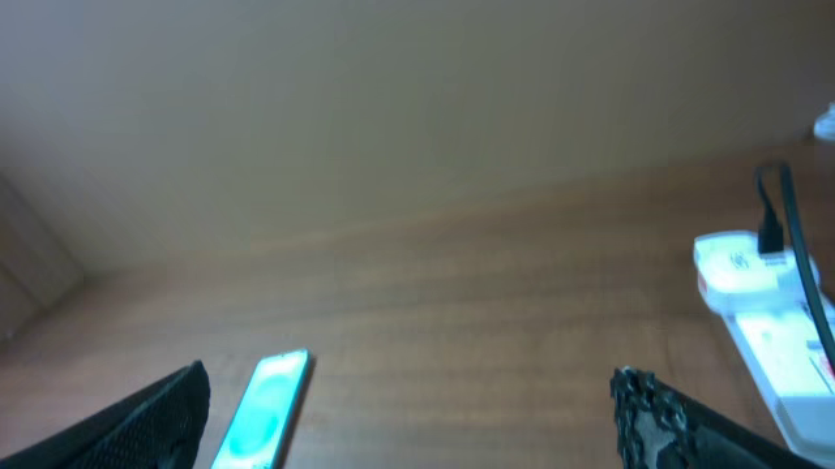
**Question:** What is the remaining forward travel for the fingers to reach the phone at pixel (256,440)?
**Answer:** About 0.201 m along the axis.

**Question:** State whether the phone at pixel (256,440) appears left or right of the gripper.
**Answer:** Left, as far as I can tell.

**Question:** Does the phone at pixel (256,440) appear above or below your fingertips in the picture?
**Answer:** The phone at pixel (256,440) appears below the fingertips in the picture.

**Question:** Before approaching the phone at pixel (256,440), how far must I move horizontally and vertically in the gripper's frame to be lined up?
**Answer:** The gripper should go 0.146 m left and 0.265 m down.

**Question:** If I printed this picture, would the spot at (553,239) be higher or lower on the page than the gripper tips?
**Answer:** The spot at (553,239) is higher in the picture.

